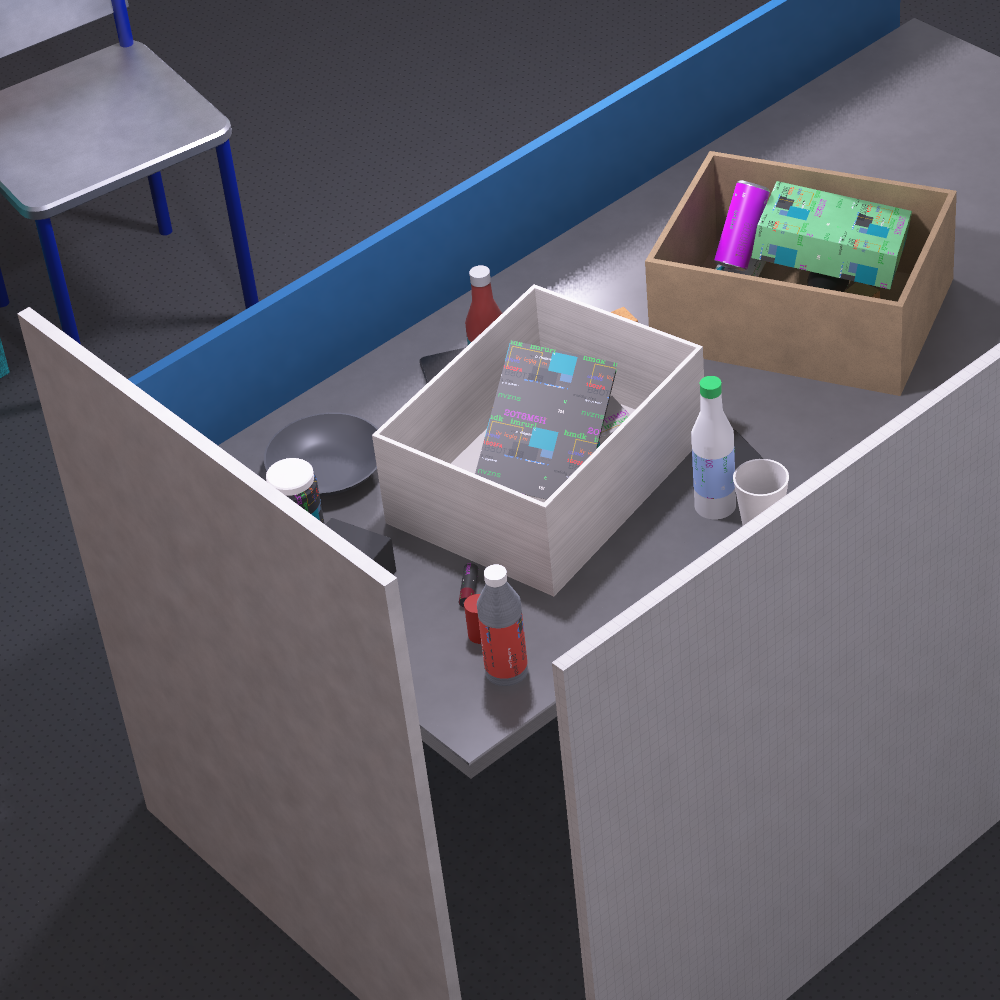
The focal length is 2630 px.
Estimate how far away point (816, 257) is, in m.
3.988
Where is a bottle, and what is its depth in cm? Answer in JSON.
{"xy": [713, 455], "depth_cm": 371.1}
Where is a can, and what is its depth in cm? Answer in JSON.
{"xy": [741, 225], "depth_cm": 406.2}
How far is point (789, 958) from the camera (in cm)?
387.1
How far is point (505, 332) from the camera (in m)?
3.928
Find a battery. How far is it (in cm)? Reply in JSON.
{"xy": [468, 582], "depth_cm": 370.8}
